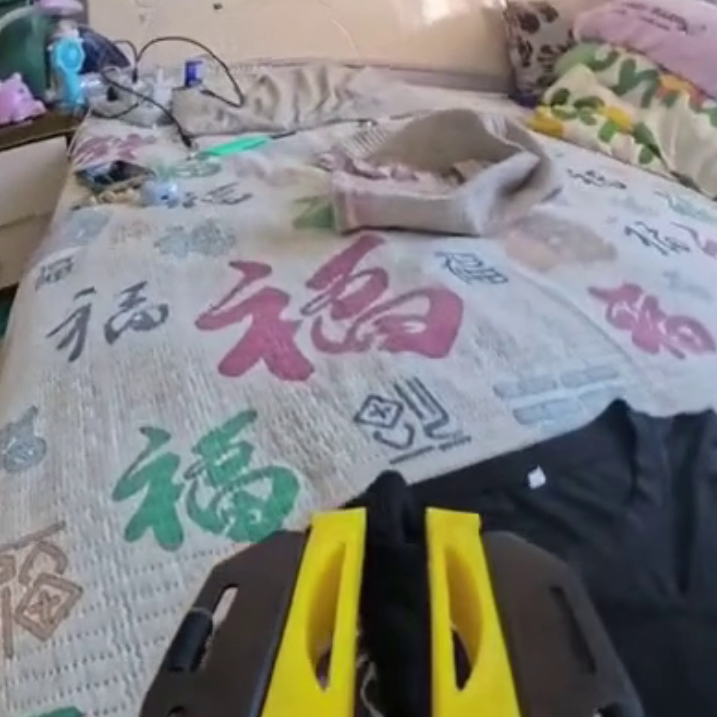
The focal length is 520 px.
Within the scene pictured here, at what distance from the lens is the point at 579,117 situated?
1158mm

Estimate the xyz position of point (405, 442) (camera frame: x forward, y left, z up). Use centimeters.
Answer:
(31.0, -2.8, -5.0)

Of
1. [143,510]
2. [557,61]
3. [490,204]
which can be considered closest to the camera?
[143,510]

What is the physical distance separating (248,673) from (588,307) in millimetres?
471

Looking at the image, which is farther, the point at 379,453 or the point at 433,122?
the point at 433,122

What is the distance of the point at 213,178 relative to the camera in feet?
2.360

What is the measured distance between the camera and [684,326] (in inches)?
18.35

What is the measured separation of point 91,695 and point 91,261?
45.5 centimetres

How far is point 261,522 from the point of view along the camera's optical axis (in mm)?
264

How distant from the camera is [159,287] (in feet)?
1.547

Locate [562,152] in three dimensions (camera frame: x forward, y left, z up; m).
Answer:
(1.025, -0.412, 0.452)

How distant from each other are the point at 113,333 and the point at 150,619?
0.265m

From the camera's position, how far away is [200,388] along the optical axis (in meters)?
0.354

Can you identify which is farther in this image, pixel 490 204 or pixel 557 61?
pixel 557 61

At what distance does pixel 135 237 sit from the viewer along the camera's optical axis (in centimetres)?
55.7

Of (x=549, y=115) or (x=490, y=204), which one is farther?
(x=549, y=115)

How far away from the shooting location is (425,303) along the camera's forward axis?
0.437 m

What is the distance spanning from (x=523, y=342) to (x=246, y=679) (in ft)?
1.214

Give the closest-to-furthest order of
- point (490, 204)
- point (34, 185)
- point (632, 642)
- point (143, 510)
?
1. point (632, 642)
2. point (143, 510)
3. point (490, 204)
4. point (34, 185)

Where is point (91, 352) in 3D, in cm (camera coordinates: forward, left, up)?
(39.3, 21.3, 1.4)

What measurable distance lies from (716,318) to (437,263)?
31.2 centimetres

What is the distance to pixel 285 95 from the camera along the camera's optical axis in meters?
1.078

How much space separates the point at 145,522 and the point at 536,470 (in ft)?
0.750
